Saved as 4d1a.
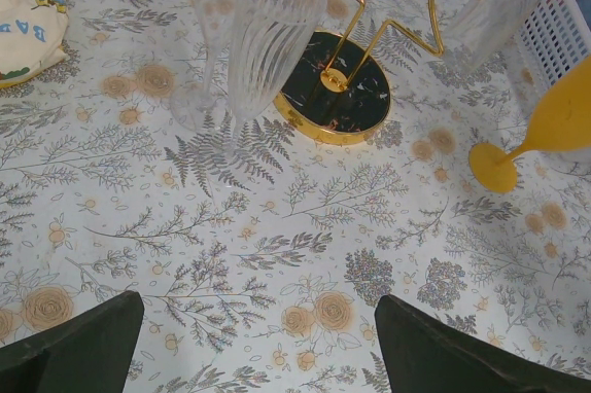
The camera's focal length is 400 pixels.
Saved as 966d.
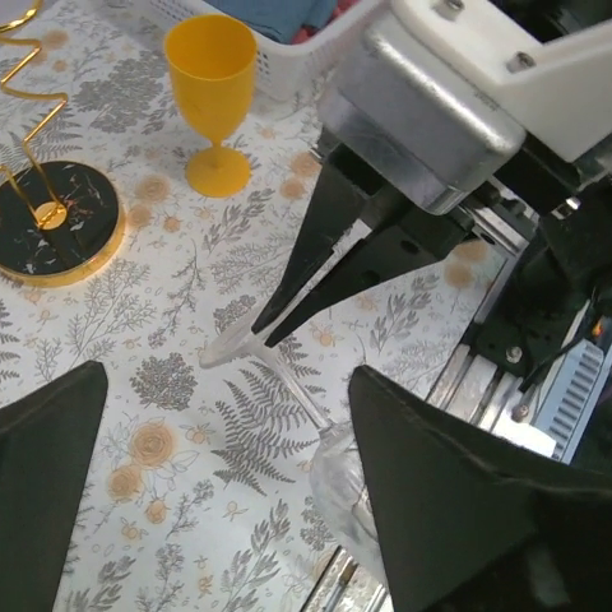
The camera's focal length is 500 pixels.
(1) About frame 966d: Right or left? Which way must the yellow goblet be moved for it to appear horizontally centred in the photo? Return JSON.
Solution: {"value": "right"}
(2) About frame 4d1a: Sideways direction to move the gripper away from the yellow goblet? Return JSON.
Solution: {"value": "left"}
